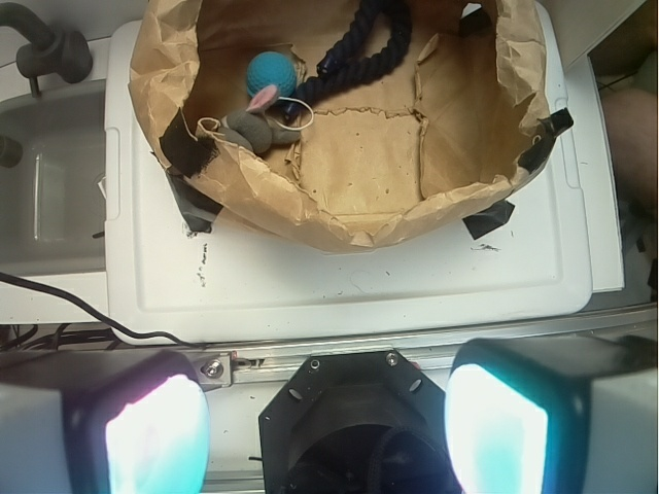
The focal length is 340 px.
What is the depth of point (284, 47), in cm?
28.7
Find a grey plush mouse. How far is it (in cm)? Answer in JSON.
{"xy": [245, 128], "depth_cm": 25.1}
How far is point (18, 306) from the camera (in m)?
0.290
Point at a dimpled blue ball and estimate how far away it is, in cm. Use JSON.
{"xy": [269, 67], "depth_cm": 25.3}
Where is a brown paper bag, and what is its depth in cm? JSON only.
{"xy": [408, 153], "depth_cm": 28.6}
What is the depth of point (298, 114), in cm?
27.9
